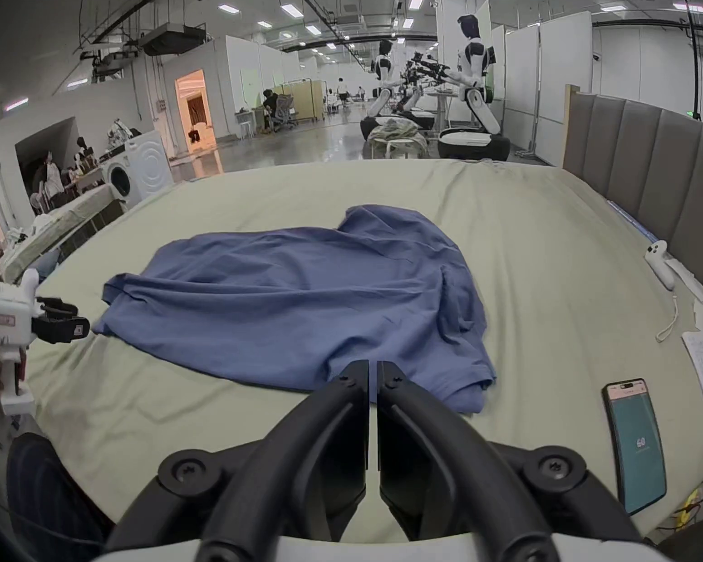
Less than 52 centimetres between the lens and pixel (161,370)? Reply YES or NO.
YES

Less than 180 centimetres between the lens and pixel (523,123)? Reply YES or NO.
NO

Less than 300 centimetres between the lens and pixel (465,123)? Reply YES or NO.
NO

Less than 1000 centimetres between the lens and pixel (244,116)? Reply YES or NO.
YES

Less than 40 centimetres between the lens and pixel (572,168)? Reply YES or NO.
NO

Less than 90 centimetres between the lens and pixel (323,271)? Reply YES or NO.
YES

